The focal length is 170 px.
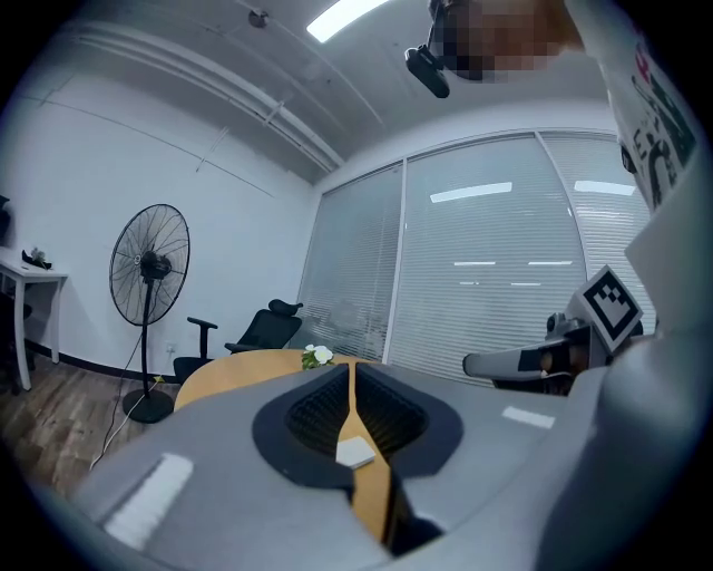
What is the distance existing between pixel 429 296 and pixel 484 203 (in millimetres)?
701

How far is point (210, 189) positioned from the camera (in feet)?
4.009

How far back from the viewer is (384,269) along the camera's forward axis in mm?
1208

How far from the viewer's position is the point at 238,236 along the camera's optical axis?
1478mm

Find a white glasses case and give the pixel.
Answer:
(354, 453)

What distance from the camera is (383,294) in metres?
1.164

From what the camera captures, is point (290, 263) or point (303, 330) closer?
point (303, 330)

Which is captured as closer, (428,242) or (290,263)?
(428,242)

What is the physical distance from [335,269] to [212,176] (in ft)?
5.216

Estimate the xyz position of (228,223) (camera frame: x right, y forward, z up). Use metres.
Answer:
(-1.215, 1.400, 0.582)

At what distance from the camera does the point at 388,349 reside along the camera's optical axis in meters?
1.013

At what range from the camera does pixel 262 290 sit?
165.0cm

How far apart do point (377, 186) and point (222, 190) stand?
5.089 feet

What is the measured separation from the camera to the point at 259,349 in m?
0.838

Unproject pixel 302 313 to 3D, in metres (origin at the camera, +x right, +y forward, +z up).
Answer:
(-0.505, 1.674, -0.327)

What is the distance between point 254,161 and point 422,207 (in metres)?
1.916

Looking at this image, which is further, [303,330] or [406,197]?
[303,330]

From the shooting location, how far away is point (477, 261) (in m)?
0.823
